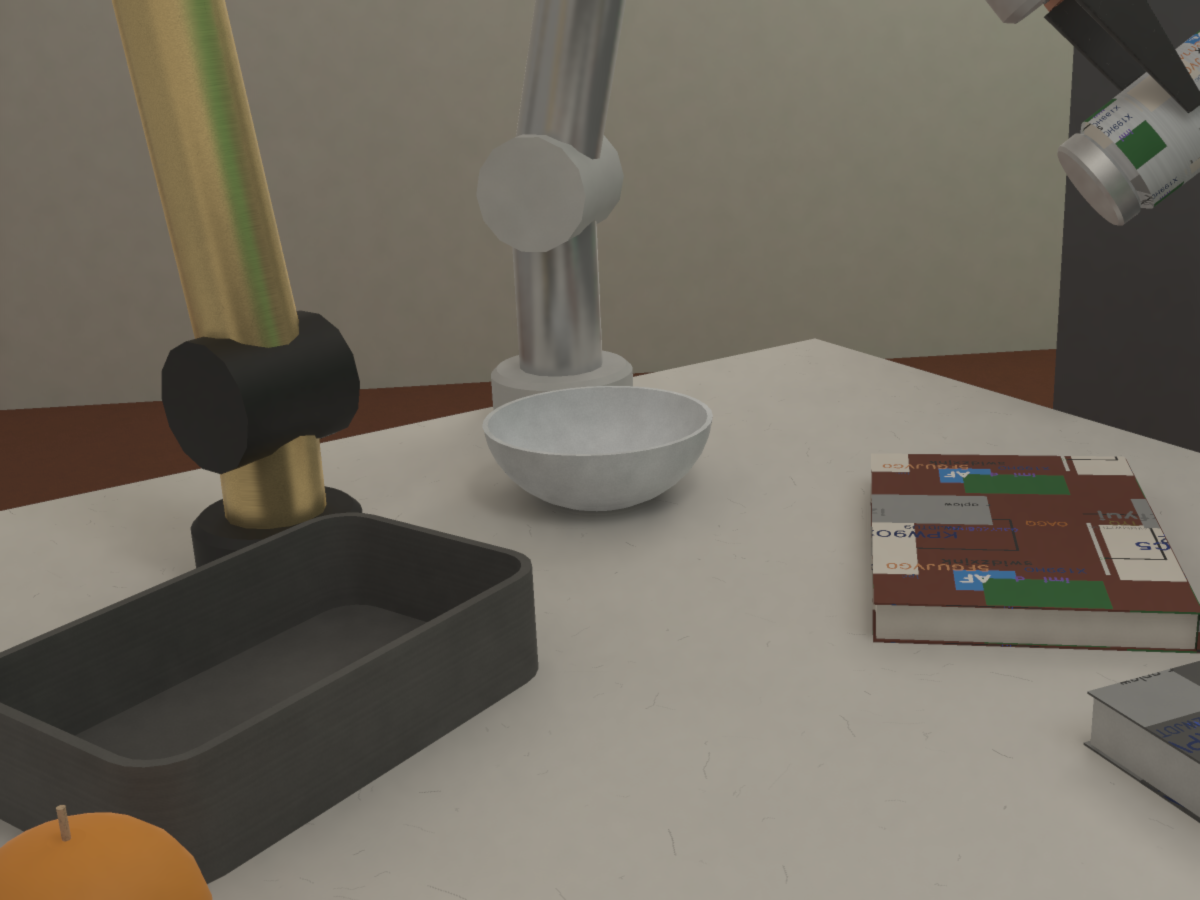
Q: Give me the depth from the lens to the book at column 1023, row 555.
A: From the look of it, the book at column 1023, row 555 is 0.693 metres from the camera.
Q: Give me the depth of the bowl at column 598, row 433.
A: From the look of it, the bowl at column 598, row 433 is 0.894 metres from the camera.
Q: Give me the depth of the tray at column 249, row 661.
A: From the look of it, the tray at column 249, row 661 is 0.659 metres from the camera.
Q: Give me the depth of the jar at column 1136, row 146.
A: From the look of it, the jar at column 1136, row 146 is 0.796 metres from the camera.
